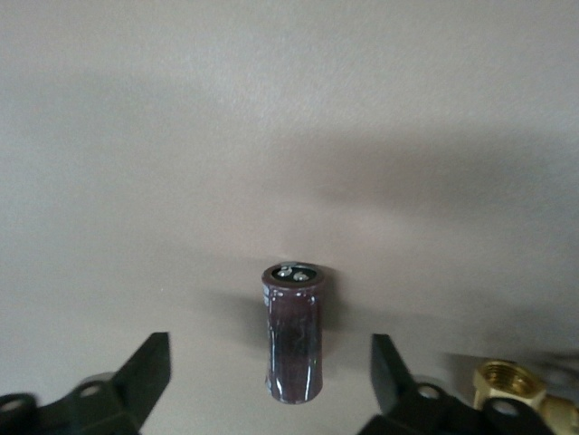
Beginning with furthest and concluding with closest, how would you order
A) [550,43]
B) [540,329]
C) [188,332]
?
[188,332], [540,329], [550,43]

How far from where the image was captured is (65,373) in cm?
24.0

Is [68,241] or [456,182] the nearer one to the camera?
[456,182]

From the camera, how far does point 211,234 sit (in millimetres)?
187

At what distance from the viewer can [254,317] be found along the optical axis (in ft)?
0.633

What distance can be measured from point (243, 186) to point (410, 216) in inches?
3.20

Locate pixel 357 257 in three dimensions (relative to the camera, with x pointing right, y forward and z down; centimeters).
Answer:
(3.2, 17.1, 1.8)

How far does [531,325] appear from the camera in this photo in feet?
0.521

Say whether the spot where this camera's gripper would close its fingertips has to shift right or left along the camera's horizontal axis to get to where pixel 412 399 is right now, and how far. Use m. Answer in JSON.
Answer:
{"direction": "right", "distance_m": 0.046}

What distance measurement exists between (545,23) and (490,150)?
1.93 inches

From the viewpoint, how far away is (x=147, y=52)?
171mm

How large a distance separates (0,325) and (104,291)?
0.098m

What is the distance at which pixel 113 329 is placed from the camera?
220 mm

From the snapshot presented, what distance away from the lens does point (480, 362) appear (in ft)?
0.553

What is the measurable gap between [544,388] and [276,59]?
18.5 centimetres

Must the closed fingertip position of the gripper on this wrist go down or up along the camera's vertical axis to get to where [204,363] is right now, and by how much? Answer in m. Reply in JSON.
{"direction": "down", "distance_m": 0.023}

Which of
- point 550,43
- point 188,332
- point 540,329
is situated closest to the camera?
point 550,43

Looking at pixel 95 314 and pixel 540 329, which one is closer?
pixel 540 329

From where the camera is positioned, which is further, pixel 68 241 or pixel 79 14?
pixel 68 241

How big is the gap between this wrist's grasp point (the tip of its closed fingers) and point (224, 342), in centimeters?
4.8

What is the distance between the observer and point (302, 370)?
16.3cm

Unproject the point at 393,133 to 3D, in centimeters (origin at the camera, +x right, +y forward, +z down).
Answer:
(4.4, 15.3, -3.8)

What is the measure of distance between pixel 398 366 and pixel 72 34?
0.217 meters

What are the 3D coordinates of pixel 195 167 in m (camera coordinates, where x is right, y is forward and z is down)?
(-0.049, 0.180, -0.028)

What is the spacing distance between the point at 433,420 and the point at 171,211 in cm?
15.3

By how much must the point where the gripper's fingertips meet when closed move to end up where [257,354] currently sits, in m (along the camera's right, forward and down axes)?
(-0.010, 0.034, 0.013)

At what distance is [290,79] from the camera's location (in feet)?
0.519
